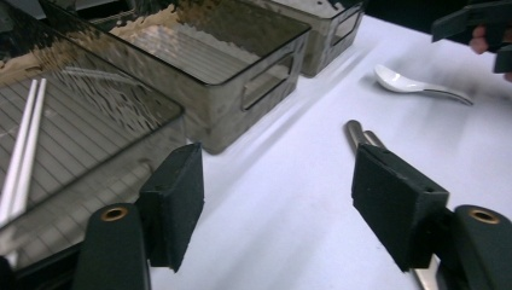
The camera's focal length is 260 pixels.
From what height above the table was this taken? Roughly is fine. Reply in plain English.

The lens's height over the table is 19 cm.

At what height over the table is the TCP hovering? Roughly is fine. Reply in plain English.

To bring its tips level with the table, the hand must descend 10 cm.

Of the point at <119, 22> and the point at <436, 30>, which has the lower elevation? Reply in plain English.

Of the point at <119, 22> and the point at <436, 30>, the point at <119, 22> is lower.

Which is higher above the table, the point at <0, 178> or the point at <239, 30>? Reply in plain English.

Of the point at <0, 178> and the point at <239, 30>, the point at <239, 30> is higher.

